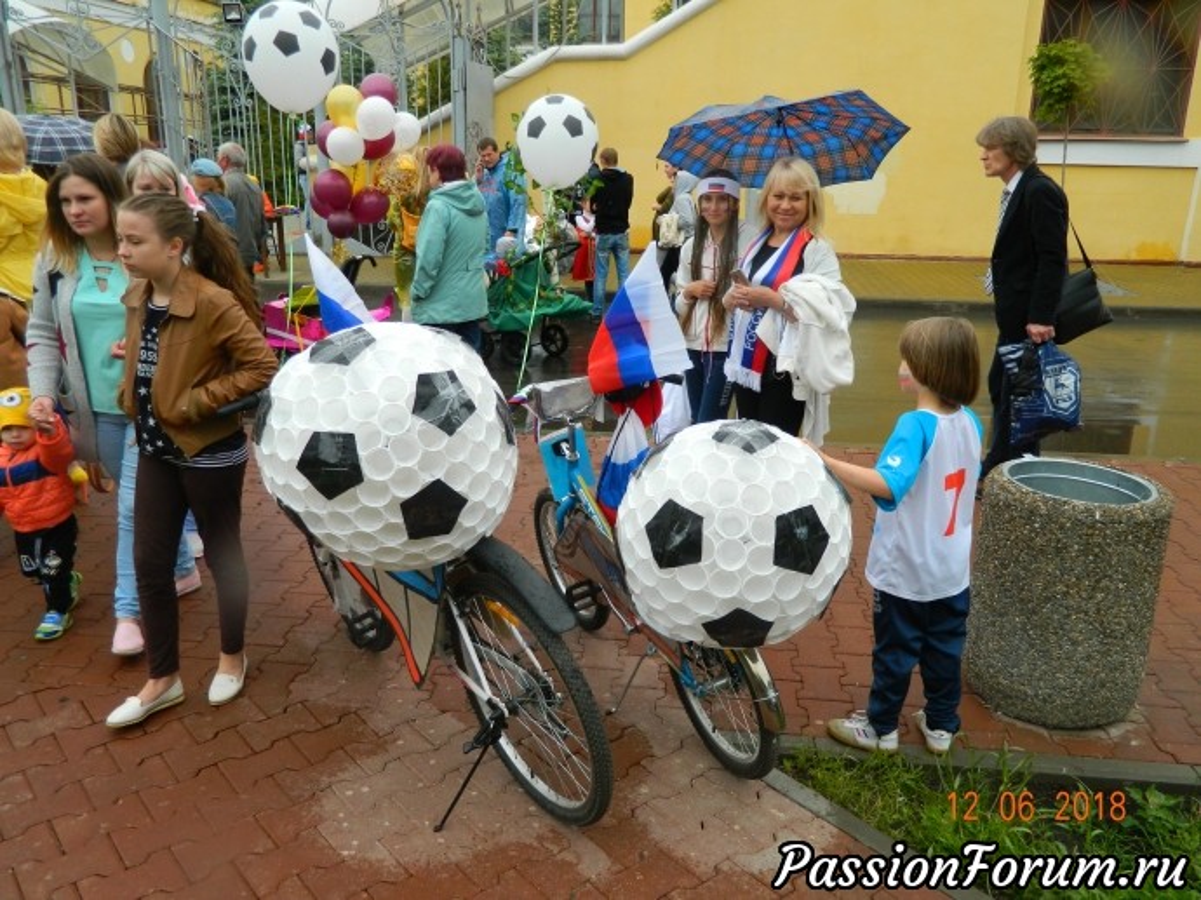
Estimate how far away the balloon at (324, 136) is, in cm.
906.2
